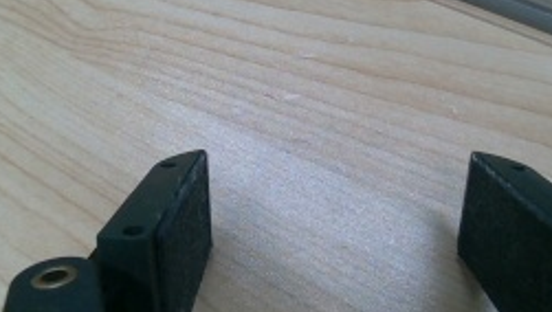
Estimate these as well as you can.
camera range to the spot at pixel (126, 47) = 0.139 metres
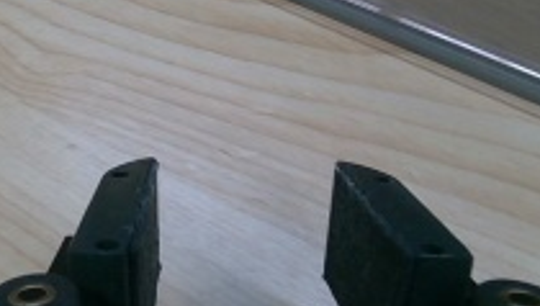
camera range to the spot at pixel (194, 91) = 0.154 metres
